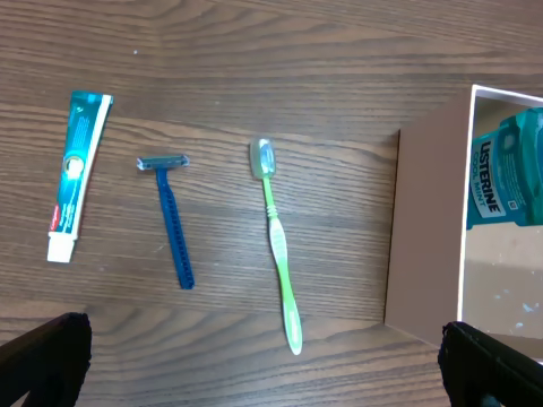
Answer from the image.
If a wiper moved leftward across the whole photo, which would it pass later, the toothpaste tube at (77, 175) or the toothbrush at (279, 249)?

the toothpaste tube

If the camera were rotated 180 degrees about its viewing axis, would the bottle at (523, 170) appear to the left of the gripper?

yes

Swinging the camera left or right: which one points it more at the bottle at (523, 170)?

right

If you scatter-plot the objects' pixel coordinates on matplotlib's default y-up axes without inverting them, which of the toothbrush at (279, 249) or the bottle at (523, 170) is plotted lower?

the bottle

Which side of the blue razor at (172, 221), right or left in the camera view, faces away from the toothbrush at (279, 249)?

left

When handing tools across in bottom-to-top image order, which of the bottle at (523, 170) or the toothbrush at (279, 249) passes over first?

the toothbrush

